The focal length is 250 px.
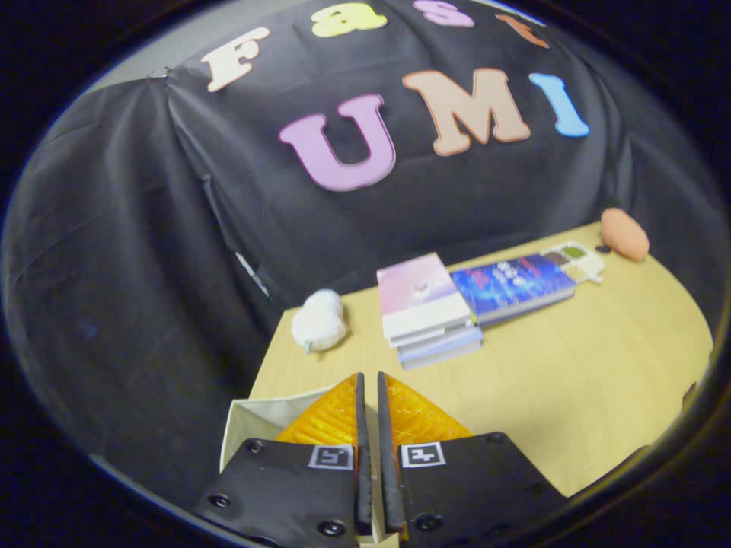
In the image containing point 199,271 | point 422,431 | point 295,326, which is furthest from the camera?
point 199,271

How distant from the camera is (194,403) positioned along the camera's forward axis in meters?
0.445

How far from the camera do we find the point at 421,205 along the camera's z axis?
0.741 meters

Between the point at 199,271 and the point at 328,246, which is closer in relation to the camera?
the point at 199,271

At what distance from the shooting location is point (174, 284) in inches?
20.95

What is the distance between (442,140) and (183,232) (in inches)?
32.48

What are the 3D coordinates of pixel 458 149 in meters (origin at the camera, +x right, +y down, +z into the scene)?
(0.272, -0.428, 0.618)

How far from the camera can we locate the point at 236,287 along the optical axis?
2.468ft

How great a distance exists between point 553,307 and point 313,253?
0.742m

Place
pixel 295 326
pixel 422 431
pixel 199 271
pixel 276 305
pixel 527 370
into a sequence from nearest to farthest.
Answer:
pixel 422 431, pixel 527 370, pixel 295 326, pixel 199 271, pixel 276 305

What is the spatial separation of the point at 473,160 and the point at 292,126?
55.5 cm

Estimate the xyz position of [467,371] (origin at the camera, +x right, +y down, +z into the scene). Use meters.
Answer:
(0.188, 0.205, 0.402)

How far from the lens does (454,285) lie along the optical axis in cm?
49.3

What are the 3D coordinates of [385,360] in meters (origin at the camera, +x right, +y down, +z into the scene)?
(0.042, 0.210, 0.499)

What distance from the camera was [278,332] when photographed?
72.9 cm

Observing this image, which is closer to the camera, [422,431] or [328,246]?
[422,431]

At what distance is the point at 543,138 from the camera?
534mm

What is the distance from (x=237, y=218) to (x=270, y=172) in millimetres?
211

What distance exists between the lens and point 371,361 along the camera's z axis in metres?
0.509

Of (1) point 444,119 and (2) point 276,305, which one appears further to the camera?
(2) point 276,305

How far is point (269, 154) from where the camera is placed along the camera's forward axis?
65.8 centimetres

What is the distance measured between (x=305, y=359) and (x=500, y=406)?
0.461 metres

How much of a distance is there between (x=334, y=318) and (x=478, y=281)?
339 millimetres
